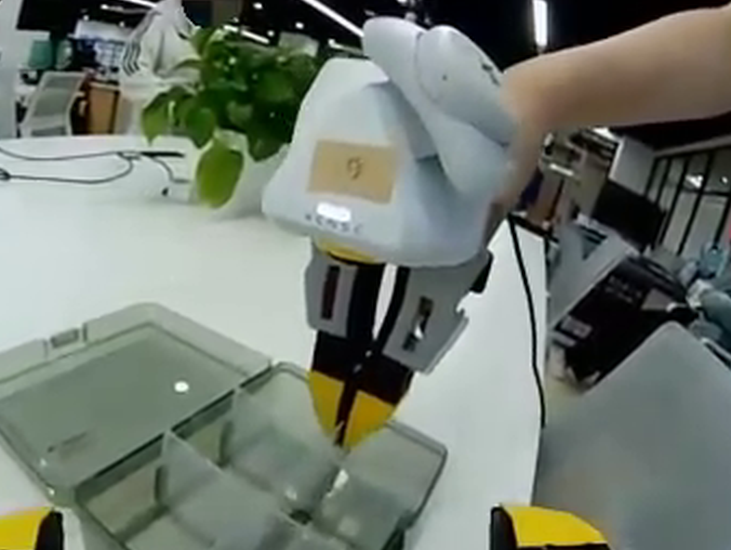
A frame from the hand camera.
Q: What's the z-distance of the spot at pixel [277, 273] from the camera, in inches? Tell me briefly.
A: From the viewpoint of this photo, the spot at pixel [277, 273] is 20.4 inches away.
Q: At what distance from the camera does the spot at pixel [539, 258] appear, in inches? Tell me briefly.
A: Seen from the camera, the spot at pixel [539, 258] lies at a depth of 49.0 inches.
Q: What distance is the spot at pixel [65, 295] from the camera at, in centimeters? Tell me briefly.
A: The distance from the camera to the spot at pixel [65, 295] is 32.6 centimeters.
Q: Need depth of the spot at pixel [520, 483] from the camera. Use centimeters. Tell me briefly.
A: The estimated depth of the spot at pixel [520, 483] from the camera is 30.5 centimeters.
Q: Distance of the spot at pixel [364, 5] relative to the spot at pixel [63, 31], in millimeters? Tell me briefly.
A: From the spot at pixel [63, 31] to the spot at pixel [364, 5] it is 3280 millimeters.
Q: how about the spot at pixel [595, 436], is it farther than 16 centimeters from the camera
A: yes
